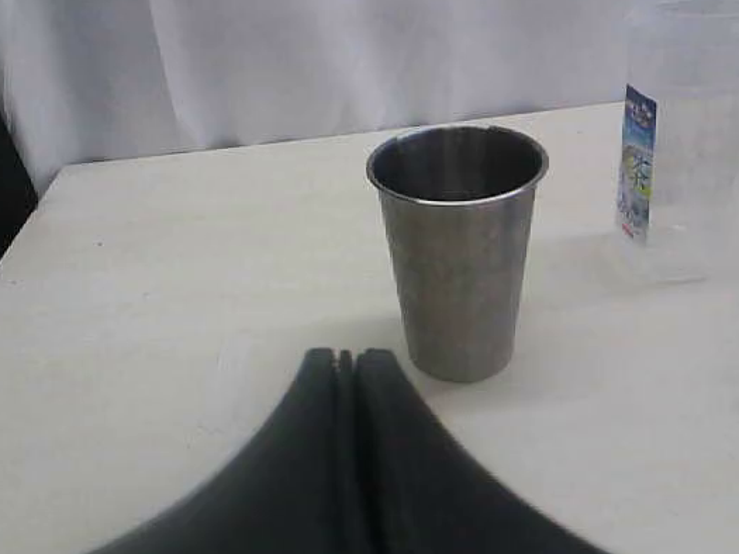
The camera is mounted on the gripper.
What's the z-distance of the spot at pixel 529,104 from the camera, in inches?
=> 26.7 inches
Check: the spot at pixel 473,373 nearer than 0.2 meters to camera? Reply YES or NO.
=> NO
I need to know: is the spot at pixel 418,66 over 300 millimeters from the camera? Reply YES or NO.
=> YES
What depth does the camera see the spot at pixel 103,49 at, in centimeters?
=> 61.4 centimeters
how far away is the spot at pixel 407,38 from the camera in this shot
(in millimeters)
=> 628 millimeters
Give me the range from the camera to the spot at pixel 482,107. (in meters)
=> 0.676 meters
